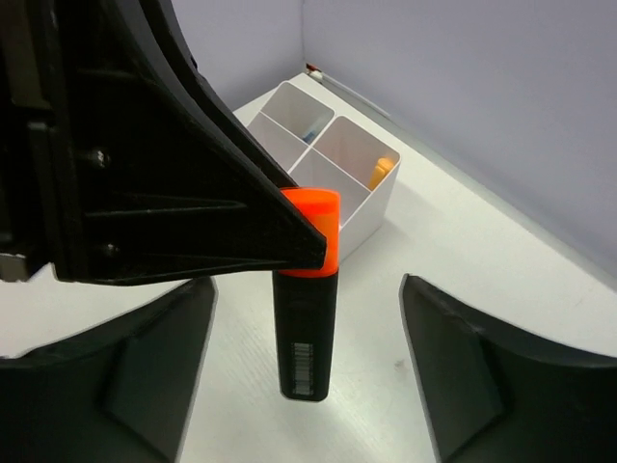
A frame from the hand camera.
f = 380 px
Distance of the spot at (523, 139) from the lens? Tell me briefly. 471 millimeters.
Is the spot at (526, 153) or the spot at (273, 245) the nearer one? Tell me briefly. Going with the spot at (273, 245).
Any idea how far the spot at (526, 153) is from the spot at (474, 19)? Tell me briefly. Somewhere around 176 millimeters.
